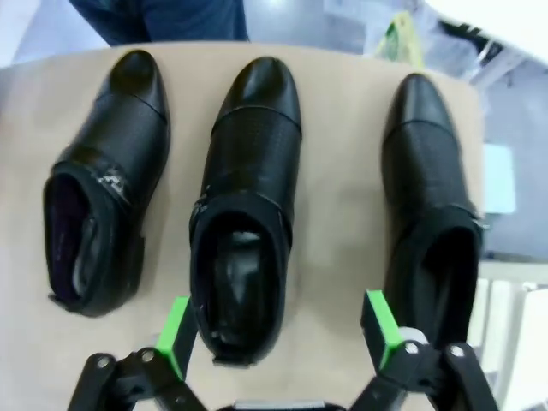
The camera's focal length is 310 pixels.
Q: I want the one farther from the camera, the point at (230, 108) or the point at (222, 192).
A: point at (230, 108)
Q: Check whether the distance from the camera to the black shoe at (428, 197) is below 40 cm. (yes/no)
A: yes
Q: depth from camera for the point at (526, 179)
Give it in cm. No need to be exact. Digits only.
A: 108
